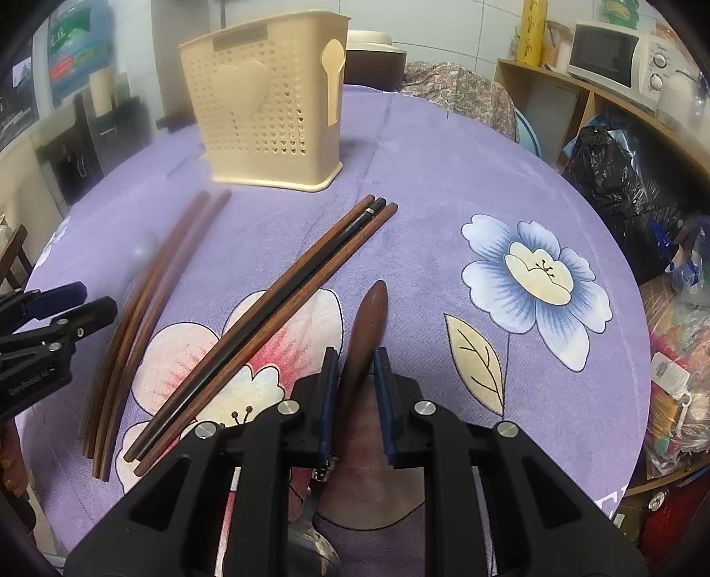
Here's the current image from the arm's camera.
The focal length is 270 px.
Work out how far the point at (363, 211) is from the camera's viewpoint.
A. 20 cm
B. 40 cm
A
camera to the point at (455, 81) distance pls
A. 55 cm
B. 31 cm
A
Next: the point at (376, 226) or the point at (198, 170), which is closer to the camera?
A. the point at (376, 226)
B. the point at (198, 170)
A
distance camera the point at (564, 422)
A. 10 cm
B. 5 cm
A
I'd like the distance from the camera to the point at (262, 61).
A. 21 cm
B. 14 cm
B
From the camera, how far is the point at (246, 403)?
A. 11 cm
B. 6 cm
A
